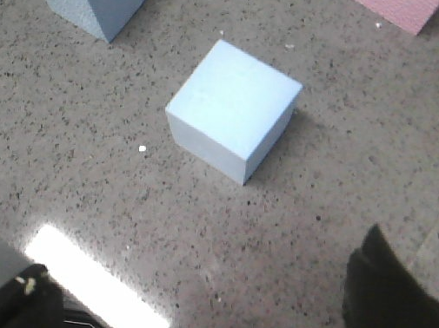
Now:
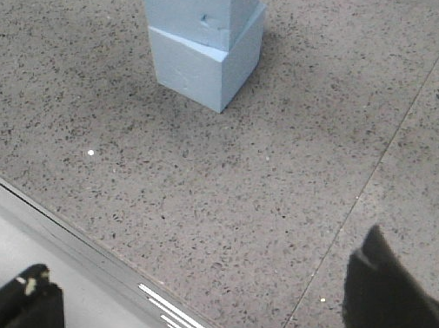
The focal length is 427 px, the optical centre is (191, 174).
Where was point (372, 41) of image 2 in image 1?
[422, 101]
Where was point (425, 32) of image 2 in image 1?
out of view
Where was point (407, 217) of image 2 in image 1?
hidden
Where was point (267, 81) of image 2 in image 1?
[297, 147]
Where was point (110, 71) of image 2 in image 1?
[127, 126]
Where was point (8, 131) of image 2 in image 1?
[19, 194]
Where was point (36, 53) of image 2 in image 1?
[47, 98]
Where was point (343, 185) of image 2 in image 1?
hidden
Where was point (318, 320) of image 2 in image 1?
out of view
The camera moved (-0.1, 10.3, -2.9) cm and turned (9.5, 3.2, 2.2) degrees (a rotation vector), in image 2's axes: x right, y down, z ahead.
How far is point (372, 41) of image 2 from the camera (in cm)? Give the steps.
Same point in image 1: (422, 101)
Lens distortion: small
Corrected for the turn = (422, 101) rotated by (-9.5, -3.2, -2.2) degrees = (387, 166)
Shift in y = 166 - 41 = 125 px
Pixels from centre = 166 - 174 = -8 px
Depth = (focal length × move down - pixels from centre × move ahead) / shift = (427 × 10.3 - (-8) × (-2.9)) / 125 = (4398.1 - 23.2) / 125 = 4374.9 / 125 = 35.0 cm
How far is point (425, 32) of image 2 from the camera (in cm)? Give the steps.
Same point in image 1: out of view, so can't triangulate
Depth ≈ 35.4 cm
